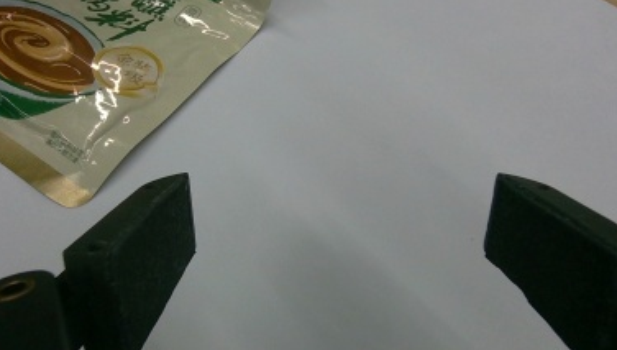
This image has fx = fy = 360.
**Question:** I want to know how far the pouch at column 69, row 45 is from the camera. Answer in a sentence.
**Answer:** Relative to the camera, the pouch at column 69, row 45 sits at a depth of 6.3in.

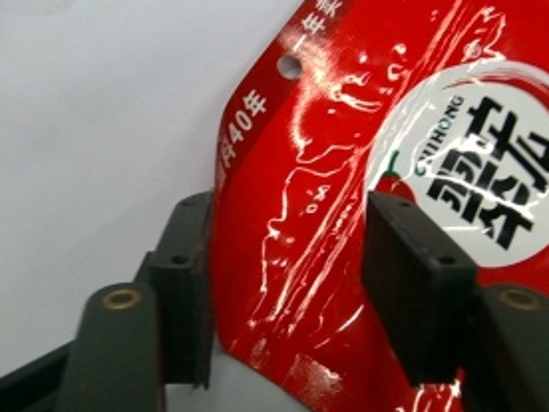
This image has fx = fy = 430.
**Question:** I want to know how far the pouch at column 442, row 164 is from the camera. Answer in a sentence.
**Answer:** Relative to the camera, the pouch at column 442, row 164 sits at a depth of 4.9in.

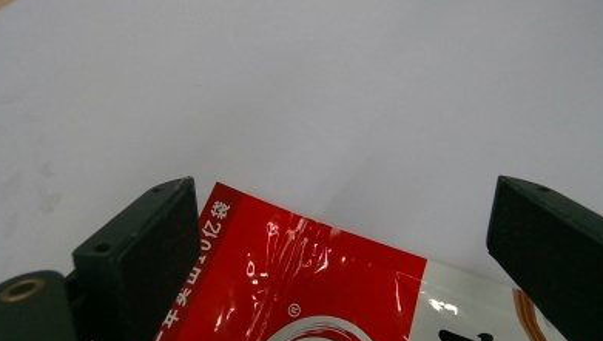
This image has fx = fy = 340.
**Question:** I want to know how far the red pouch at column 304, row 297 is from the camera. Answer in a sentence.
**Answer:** Relative to the camera, the red pouch at column 304, row 297 sits at a depth of 5.7in.

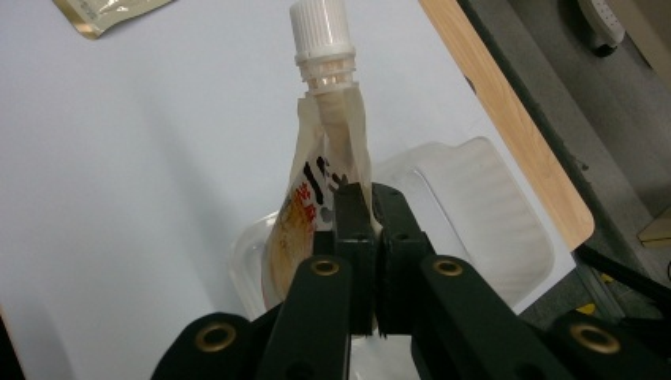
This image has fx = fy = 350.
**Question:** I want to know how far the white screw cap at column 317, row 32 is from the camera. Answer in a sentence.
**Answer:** Relative to the camera, the white screw cap at column 317, row 32 sits at a depth of 3.8in.

